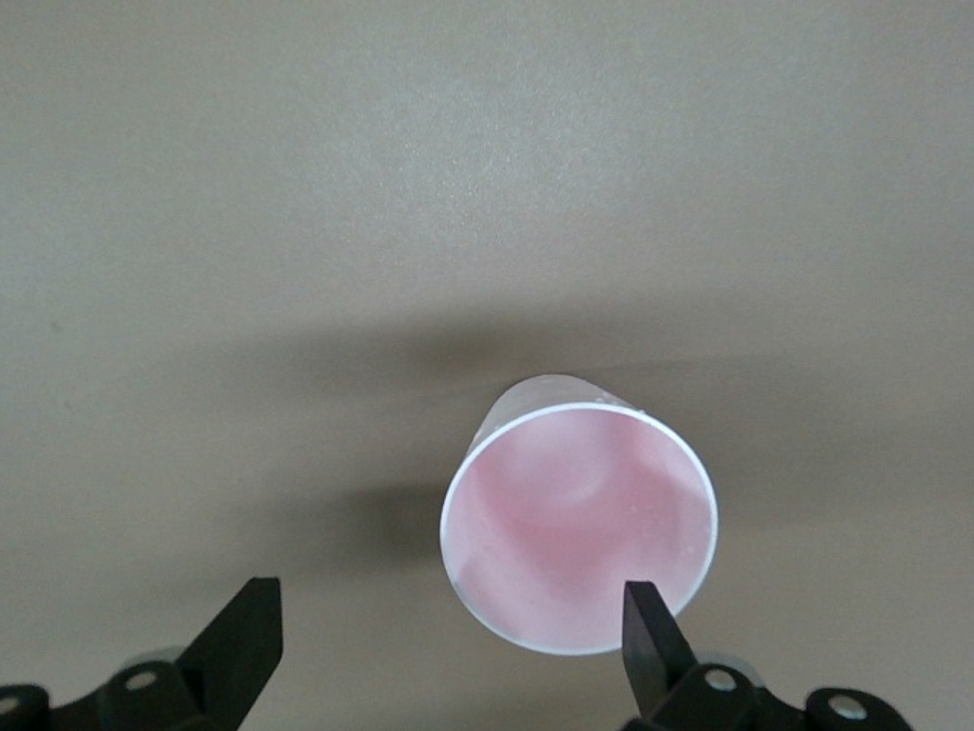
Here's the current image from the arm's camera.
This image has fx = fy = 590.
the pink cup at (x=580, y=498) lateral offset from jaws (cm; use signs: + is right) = +4.6
